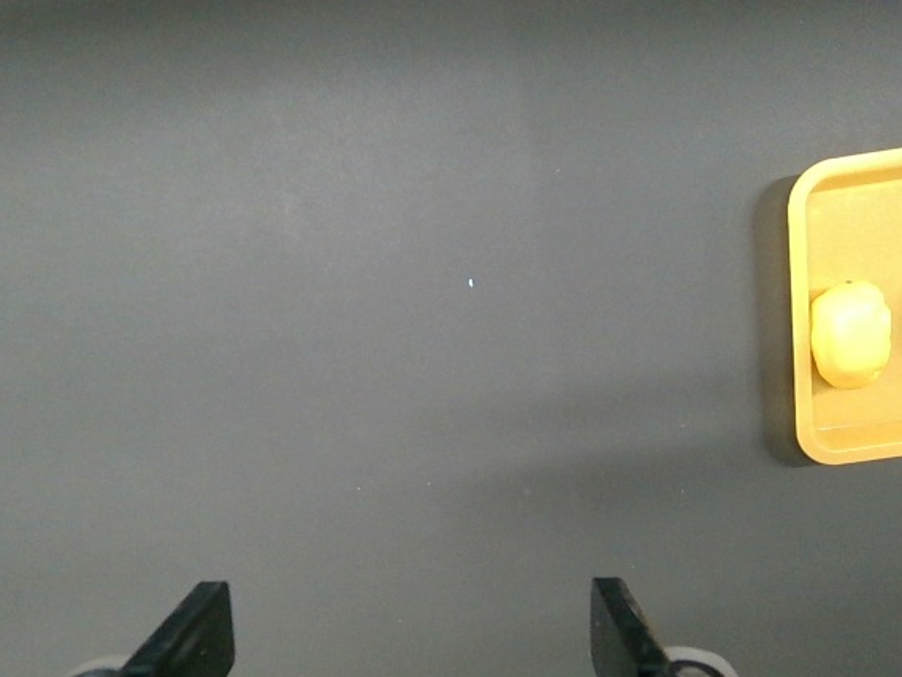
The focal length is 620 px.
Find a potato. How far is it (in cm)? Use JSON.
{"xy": [848, 333], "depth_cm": 49.7}
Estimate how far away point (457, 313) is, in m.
0.55
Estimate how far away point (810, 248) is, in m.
0.53
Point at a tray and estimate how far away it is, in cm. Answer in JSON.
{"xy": [828, 436], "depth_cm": 55.3}
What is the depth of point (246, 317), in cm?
55.7
